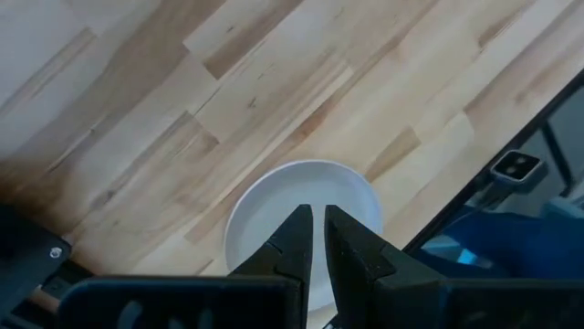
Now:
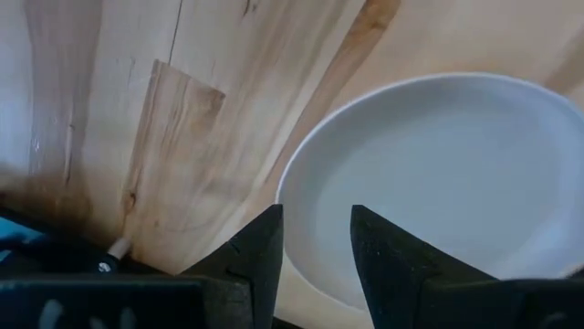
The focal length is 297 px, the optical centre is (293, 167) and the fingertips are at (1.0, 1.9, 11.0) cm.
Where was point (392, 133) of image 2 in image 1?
[299, 186]
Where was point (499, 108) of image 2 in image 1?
[346, 184]
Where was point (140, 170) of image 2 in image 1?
[129, 177]
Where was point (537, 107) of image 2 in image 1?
[358, 187]
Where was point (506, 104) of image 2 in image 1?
[350, 182]
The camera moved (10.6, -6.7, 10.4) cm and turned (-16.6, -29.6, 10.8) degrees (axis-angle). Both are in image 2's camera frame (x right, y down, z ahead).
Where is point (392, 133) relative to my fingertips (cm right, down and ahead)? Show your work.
Same point in image 1: (299, 186)
Lens distortion: small
Without the rotation = (299, 186) rotated by (16.6, 29.6, -10.8) degrees = (468, 74)
Shift in x = 468 - 392 = 76 px
Pixels from centre = 468 - 293 = 175 px
Depth = (focal length · move right - pixels from centre · move ahead) / shift = (297 · 10.6 - 175 · 10.4) / 76 = (3148.2 - 1820) / 76 = 1328.2 / 76 = 17.5 cm
Right of the camera = (x - centre x) · depth / focal length = (392 - 293) · 17.5 / 297 = 5.8 cm
Down from the camera = (y - centre y) · depth / focal length = (133 - 167) · 17.5 / 297 = -2.0 cm
From the fingertips = (right, down, depth) - fingertips = (5.8, -2.0, 17.5) - (1.0, 1.9, 11.0) = (4.8, -3.9, 6.5) cm
Would closing now pinch that exact spot? no
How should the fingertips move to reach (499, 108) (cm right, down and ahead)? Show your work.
Same point in image 1: (346, 184)
Lens distortion: small
Without the rotation = (346, 184) rotated by (16.6, 29.6, -10.8) degrees = (540, 55)
Shift in y = 55 - 108 = -53 px
Pixels from centre = 55 - 167 = -112 px
Depth = (focal length · move down - pixels from centre · move ahead) / shift = (297 · (-6.7) - (-112) · 10.4) / (-53) = (-1989.9 - (-1164.8)) / (-53) = -825.1 / (-53) = 15.6 cm
Right of the camera = (x - centre x) · depth / focal length = (499 - 293) · 15.6 / 297 = 10.8 cm
Down from the camera = (y - centre y) · depth / focal length = (108 - 167) · 15.6 / 297 = -3.1 cm
From the fingertips = (right, down, depth) - fingertips = (10.8, -3.1, 15.6) - (1.0, 1.9, 11.0) = (9.8, -5.0, 4.6) cm
Would closing now pinch that exact spot? no
